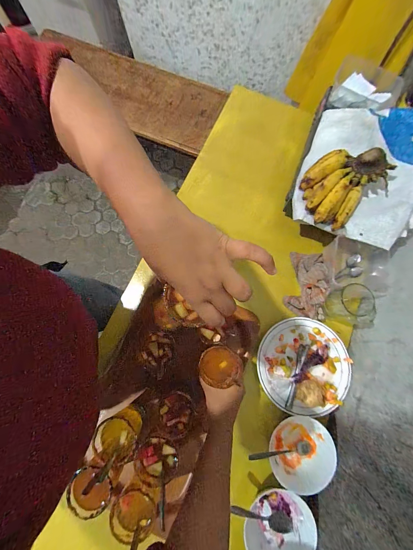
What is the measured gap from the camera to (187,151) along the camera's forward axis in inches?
41.46

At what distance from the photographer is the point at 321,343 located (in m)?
0.574

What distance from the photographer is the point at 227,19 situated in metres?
0.938

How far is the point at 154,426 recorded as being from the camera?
0.441m

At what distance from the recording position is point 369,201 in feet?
1.853

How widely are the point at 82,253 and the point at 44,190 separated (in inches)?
20.05

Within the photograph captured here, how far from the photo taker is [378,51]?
75.7 cm

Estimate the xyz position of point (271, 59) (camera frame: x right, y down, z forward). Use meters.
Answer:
(0.286, -0.950, 1.011)

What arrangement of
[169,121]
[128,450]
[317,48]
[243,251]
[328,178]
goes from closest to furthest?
[243,251] < [128,450] < [328,178] < [317,48] < [169,121]

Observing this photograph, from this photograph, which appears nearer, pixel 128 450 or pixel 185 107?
pixel 128 450

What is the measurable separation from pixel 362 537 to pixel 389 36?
1.270m

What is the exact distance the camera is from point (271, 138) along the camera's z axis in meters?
0.764

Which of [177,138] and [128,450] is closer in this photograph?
[128,450]

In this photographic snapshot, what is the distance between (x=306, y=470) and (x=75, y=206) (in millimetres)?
1704

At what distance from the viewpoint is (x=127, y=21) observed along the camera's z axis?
42.75 inches

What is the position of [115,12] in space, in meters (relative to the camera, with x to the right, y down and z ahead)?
(-0.421, -1.218, 1.066)

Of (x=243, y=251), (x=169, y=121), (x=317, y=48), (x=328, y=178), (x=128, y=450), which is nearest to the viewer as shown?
(x=243, y=251)

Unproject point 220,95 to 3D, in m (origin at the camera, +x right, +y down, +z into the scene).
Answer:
(0.066, -0.843, 1.078)

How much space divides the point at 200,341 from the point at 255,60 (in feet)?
4.130

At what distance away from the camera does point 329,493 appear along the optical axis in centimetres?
46.9

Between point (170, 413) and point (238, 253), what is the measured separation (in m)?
0.388

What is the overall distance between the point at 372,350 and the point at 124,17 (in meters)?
1.668

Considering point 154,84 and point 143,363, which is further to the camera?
point 154,84
